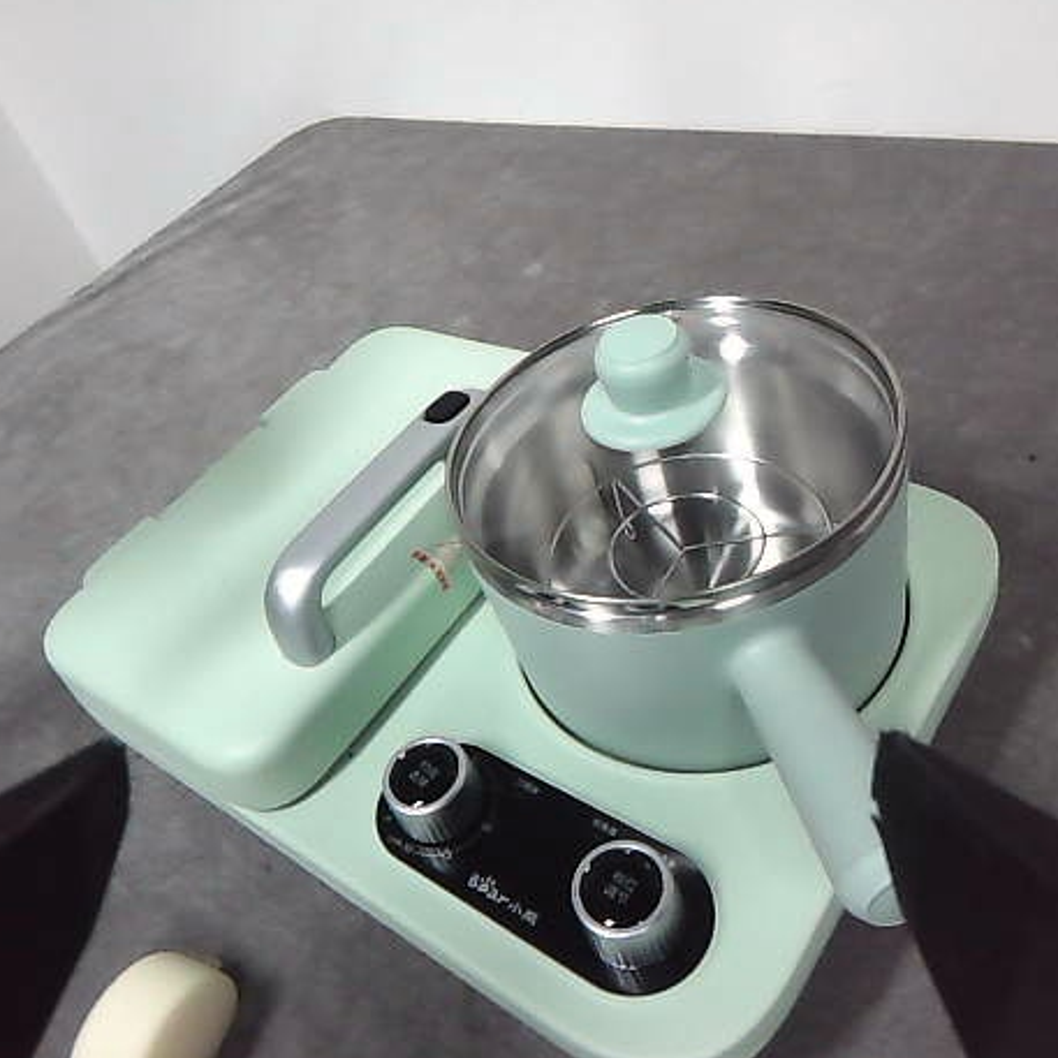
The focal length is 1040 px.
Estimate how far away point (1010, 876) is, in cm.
9.4
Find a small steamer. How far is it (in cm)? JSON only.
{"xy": [679, 526], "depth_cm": 38.3}
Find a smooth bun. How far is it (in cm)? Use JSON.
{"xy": [160, 1022], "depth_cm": 37.6}
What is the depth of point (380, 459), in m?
0.427
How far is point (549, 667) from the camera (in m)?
0.361
